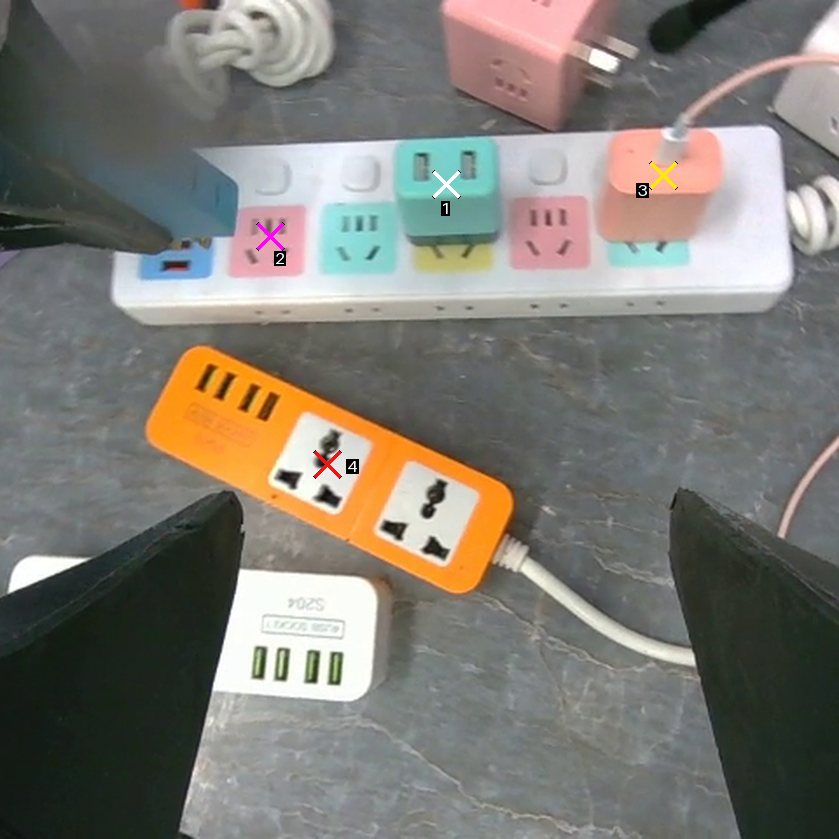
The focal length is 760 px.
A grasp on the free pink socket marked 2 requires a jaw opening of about 3 centimeters.
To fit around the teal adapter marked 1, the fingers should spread 4 centimeters.
